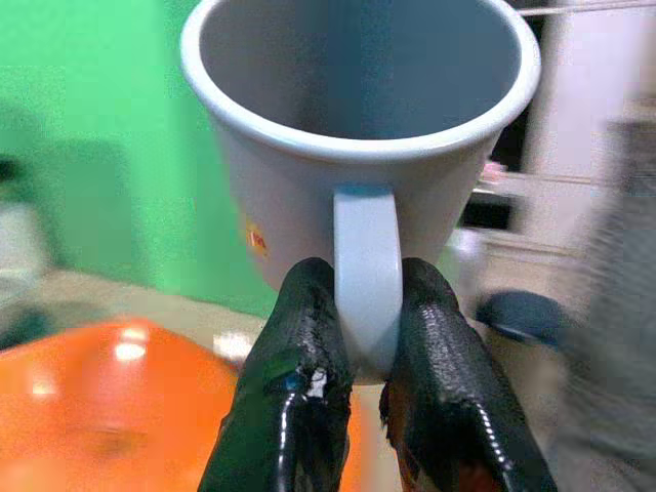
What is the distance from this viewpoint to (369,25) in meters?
0.125

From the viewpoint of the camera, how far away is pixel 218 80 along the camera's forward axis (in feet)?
0.348

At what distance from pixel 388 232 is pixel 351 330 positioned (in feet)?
0.065

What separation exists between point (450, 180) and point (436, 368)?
0.139 ft

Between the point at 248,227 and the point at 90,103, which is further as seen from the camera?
the point at 90,103

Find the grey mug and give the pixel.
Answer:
(361, 134)

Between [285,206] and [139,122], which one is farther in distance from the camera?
[139,122]

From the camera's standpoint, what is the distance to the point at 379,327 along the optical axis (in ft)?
0.237

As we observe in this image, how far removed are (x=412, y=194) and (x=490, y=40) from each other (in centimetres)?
5.0

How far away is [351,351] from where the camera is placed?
0.239 ft

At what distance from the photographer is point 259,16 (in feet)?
0.366

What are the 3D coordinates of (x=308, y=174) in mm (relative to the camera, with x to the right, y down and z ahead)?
(-4, -13, 82)

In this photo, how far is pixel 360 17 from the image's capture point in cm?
12.4

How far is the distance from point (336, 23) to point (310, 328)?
0.100 m

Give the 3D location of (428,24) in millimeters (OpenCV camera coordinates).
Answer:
(29, -61, 117)

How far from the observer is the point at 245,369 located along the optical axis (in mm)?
65

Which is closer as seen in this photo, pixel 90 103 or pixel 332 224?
pixel 332 224

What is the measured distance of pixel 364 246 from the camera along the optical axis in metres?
0.077
